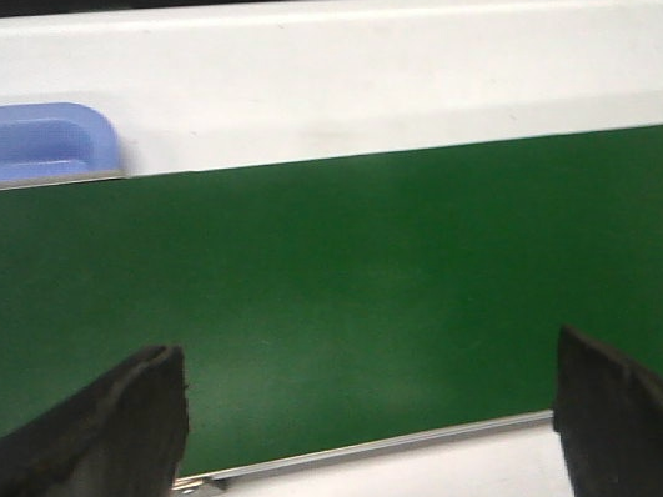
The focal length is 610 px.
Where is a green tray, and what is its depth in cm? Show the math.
Location: (361, 299)
Edges: (355, 157), (383, 438)
Span in the image = sqrt((383 - 355)^2 + (438 - 157)^2) = 282 px
Real span: about 14.7 cm
Depth = focal length * real span / span in the image = 610 * 14.7 / 282 = 31.8 cm
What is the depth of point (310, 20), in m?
0.459
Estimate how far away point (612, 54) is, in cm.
47.0
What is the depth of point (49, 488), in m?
0.068
